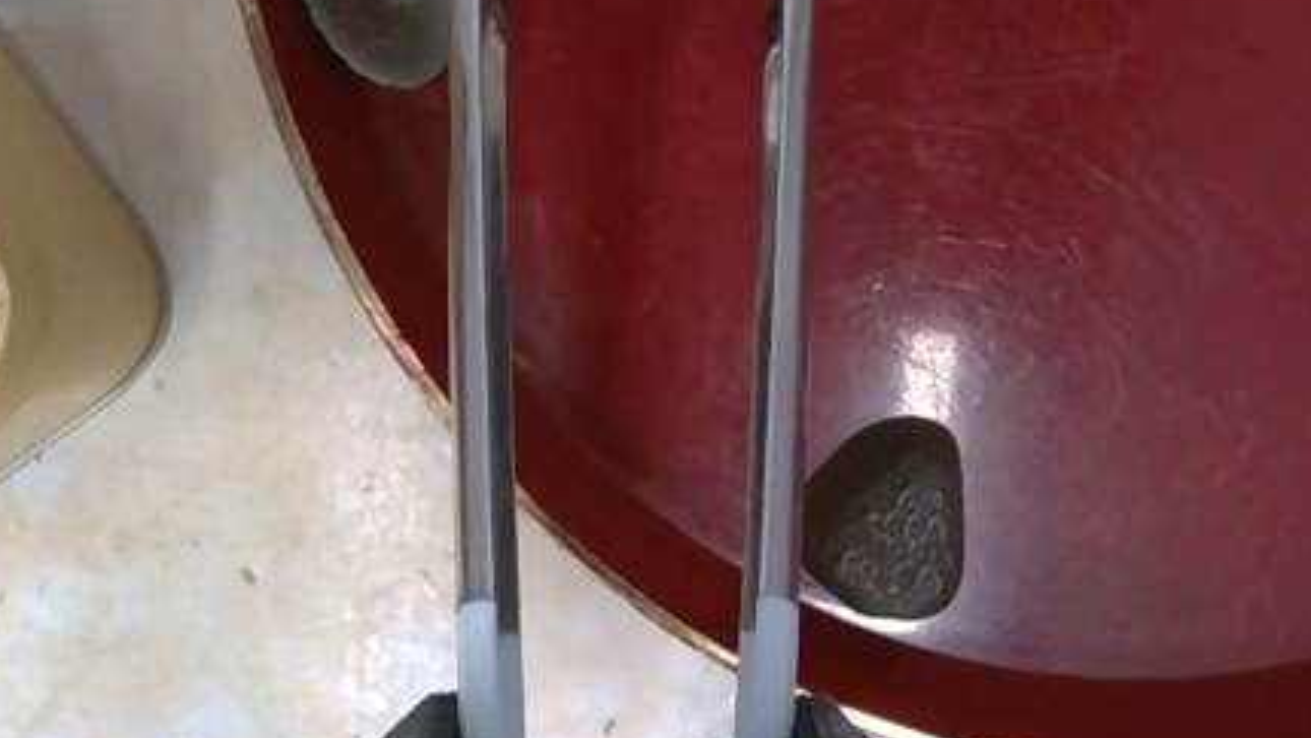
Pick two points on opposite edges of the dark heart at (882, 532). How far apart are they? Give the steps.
Actual size ≈ 3.3 cm
Opposite edges: (882, 422), (882, 617)
Apparent size = 617 - 422 = 195 px
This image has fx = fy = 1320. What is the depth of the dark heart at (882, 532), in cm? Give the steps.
Distance from the camera = focal length × actual size / apparent size = 1320 × 3.3 / 195 = 22.3 cm
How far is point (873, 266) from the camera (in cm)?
22.1
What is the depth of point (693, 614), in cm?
21.2
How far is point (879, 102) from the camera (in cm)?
21.5
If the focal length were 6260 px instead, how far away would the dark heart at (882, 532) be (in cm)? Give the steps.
Distance from the camera = focal length × actual size / apparent size = 6260 × 3.3 / 195 = 105.9 cm
